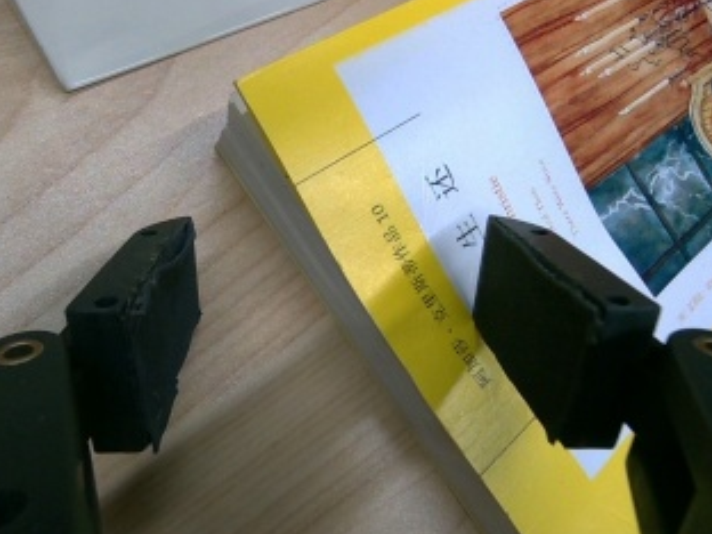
From the look of it, the book at (x=450, y=151) is 11 centimeters from the camera.
From the look of it, the spot at pixel (x=122, y=119) is 11 centimeters from the camera.
From the look of it, the spot at pixel (x=144, y=386) is 7 centimeters from the camera.
From the look of it, the spot at pixel (x=42, y=343) is 6 centimeters from the camera.
From the look of it, the spot at pixel (x=133, y=160) is 11 centimeters from the camera.
From the look of it, the spot at pixel (x=553, y=37) is 13 centimeters from the camera.
A string stretched from the book at (x=450, y=151) to the spot at pixel (x=42, y=343) would measure 9 centimeters.
